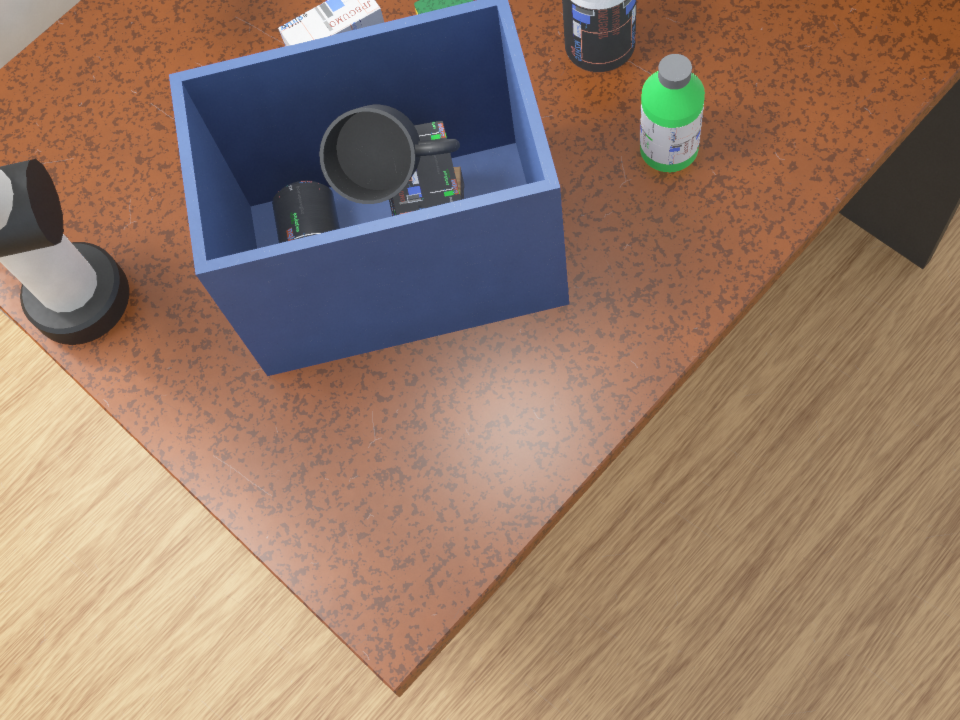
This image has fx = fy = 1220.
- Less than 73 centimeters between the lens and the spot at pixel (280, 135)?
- no
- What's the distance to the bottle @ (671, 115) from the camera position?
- around 113.1 centimeters
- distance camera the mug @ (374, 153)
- around 110.0 centimeters
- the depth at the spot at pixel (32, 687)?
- around 187.9 centimeters
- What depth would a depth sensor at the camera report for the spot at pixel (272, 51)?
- around 105.2 centimeters
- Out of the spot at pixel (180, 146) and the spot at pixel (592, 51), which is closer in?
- the spot at pixel (180, 146)
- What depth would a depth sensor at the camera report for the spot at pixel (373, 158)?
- around 110.1 centimeters
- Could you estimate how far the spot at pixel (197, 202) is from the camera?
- around 100.1 centimeters
